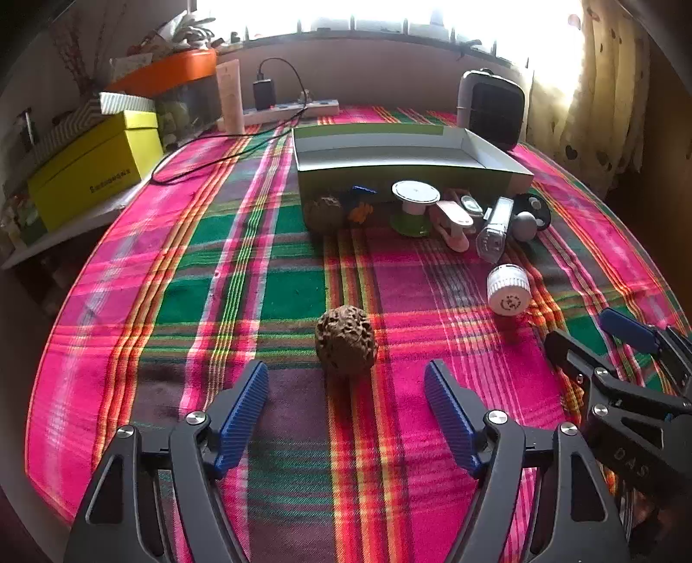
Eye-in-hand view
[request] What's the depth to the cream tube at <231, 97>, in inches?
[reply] 13
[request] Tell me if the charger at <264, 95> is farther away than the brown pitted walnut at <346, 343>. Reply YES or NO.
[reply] YES
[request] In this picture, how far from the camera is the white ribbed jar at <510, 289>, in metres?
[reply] 0.13
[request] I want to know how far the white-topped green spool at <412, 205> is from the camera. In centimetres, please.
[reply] 17
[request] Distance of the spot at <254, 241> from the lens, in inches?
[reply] 7
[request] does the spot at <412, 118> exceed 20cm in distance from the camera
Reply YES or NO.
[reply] YES
